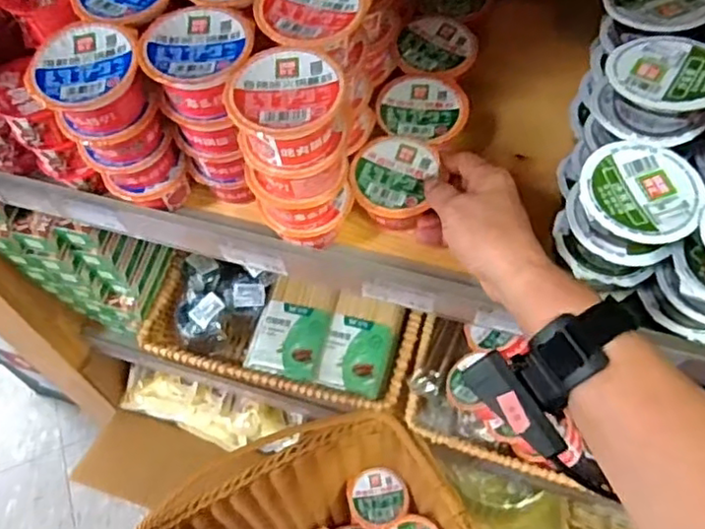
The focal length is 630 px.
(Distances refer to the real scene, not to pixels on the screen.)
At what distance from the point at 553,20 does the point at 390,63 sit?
19.7 cm

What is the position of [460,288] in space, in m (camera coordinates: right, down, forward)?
(0.085, 0.017, 0.519)

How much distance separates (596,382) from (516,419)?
0.191 ft

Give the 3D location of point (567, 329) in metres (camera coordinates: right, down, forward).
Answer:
(0.122, 0.036, 0.375)

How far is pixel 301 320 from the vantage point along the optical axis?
32.36 inches

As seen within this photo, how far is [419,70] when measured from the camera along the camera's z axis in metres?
0.548

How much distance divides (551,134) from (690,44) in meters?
0.173

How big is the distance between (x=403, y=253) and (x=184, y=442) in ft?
2.224

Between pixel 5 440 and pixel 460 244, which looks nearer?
pixel 460 244

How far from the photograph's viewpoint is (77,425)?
1.446 metres

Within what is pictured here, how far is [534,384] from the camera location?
401mm

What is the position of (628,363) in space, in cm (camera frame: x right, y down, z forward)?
(14.8, 5.2, 35.8)

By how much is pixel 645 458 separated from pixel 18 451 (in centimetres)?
143.3

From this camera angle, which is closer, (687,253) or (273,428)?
(687,253)

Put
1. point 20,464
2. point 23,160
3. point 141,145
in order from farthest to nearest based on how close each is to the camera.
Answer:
point 20,464, point 23,160, point 141,145

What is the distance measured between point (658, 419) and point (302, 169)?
24.3cm

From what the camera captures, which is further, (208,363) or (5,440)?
(5,440)

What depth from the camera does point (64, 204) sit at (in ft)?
1.853

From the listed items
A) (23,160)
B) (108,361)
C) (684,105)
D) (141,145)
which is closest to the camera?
(684,105)

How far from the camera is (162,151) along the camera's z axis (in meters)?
0.477

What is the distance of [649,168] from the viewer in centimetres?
40.4

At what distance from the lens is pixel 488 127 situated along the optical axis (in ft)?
1.899

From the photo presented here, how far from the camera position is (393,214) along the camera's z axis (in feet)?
1.600
